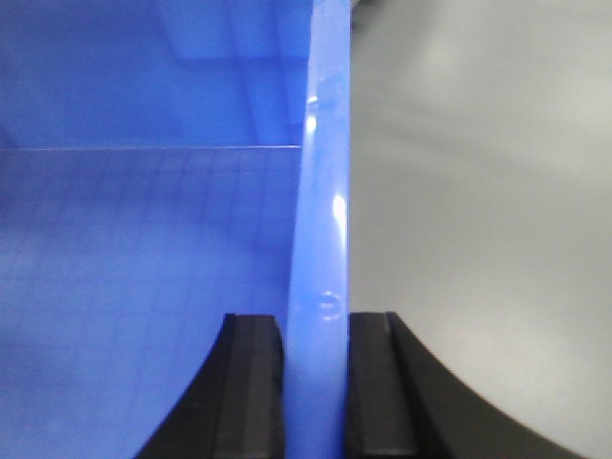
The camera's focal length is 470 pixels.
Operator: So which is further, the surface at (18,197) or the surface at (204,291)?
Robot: The surface at (18,197) is further away.
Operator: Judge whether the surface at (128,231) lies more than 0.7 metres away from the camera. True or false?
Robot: False
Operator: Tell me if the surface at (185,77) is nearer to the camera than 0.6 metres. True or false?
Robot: True
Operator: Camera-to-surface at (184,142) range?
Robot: 0.314 metres or so.
